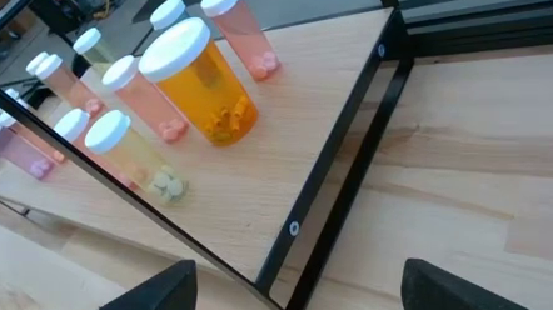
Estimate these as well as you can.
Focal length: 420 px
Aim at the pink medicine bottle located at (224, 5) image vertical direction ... Up
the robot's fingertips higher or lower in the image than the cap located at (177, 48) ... Lower
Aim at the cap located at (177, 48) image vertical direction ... Up
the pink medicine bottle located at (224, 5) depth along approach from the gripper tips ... 14.8 cm
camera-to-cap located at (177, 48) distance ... 19.7 cm
